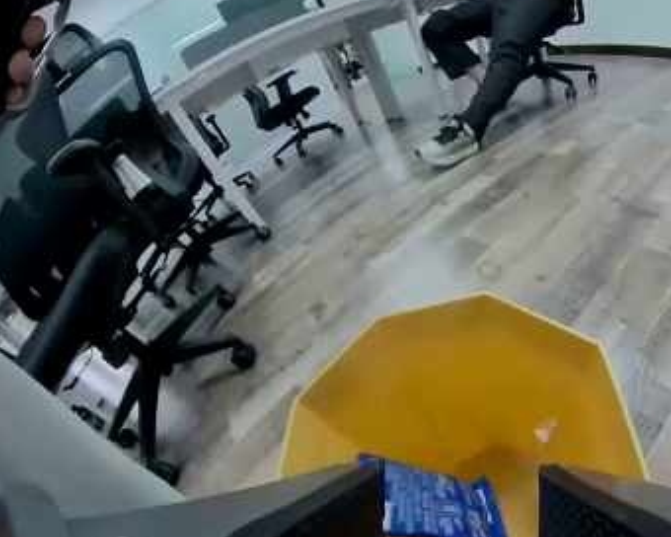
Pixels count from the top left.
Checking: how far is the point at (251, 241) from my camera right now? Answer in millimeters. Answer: Approx. 1544 mm.
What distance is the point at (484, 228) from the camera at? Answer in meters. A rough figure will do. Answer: Approx. 0.70 m.
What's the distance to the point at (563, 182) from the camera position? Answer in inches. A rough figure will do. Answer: Approx. 26 in.
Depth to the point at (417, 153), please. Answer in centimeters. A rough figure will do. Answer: Approx. 106 cm.
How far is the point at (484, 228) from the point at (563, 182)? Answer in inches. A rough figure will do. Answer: Approx. 11 in.
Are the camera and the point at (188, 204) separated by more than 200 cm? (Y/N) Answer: N.
